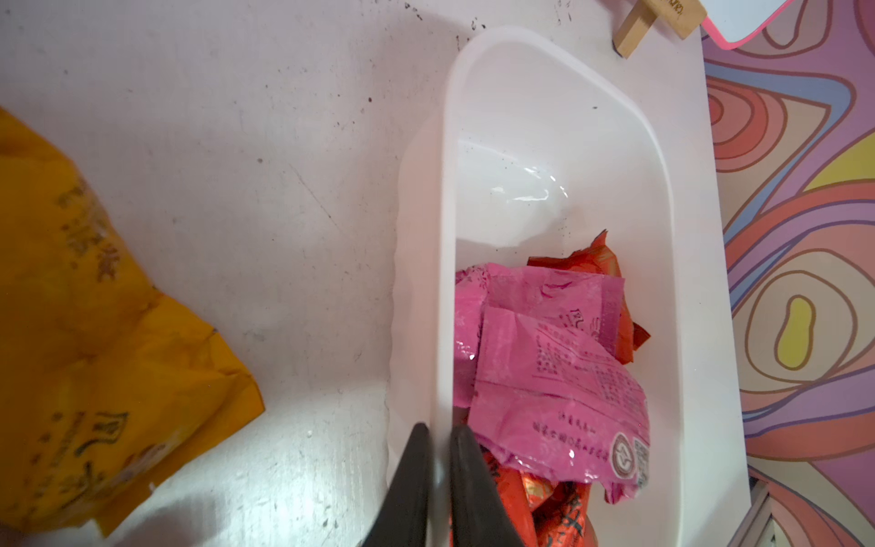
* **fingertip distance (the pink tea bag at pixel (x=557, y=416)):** 54 mm.
